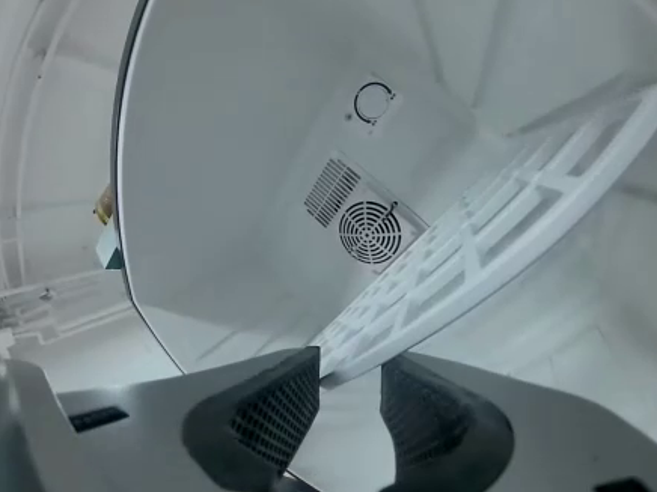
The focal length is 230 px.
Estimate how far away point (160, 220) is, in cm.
16.7
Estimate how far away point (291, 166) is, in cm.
28.0
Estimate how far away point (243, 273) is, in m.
0.321
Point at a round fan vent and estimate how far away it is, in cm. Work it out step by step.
Location: (369, 226)
Edge pixels: (371, 200), (371, 265)
Apparent size = 265 − 200 = 65 px
True size ≈ 7.9 cm
Depth = focal length × true size / apparent size = 230 × 7.9 / 65 = 28.0 cm
